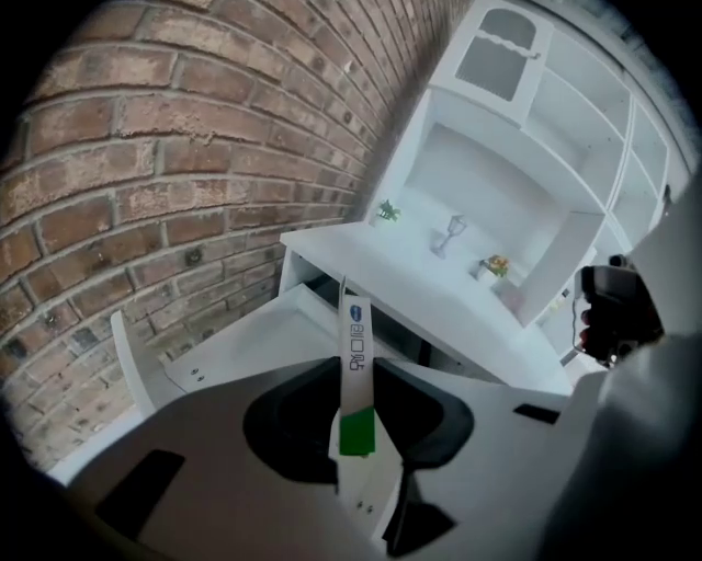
<question>How much distance separates the camera from the drawer at [258, 340]? A rough figure will do. Reply in plain English.</question>
<answer>Its depth is about 28 centimetres.</answer>
<question>Kindly provide the distance between the drawer at [258, 340] and the box at [354, 361]. A rough figure will do. Reply in plain English.</question>
<answer>Somewhere around 26 centimetres.</answer>
<question>What depth would a depth sensor at the camera report for the box at [354, 361]? A rough figure will do. Reply in plain English.</question>
<answer>Its depth is about 10 centimetres.</answer>
<question>Give me the depth of pixel [338, 213]. A rough figure will do. Reply in plain English.</question>
<answer>Its depth is about 64 centimetres.</answer>
<question>Find the depth of pixel [440, 145]. A rough figure will do. Reply in plain English.</question>
<answer>Roughly 55 centimetres from the viewpoint.</answer>
<question>From this vantage point, how far off is pixel [321, 236]? A rough figure will do. Reply in plain English.</question>
<answer>Approximately 32 centimetres.</answer>
<question>Is pixel [358, 341] nearer the camera than pixel [381, 142], or is it the reverse? Reply in plain English.</question>
<answer>I'd say pixel [358, 341].</answer>
<question>Is pixel [276, 152] farther from the camera than pixel [297, 284], or is it the other way around? Reply in plain English.</question>
<answer>Farther: pixel [297, 284]</answer>
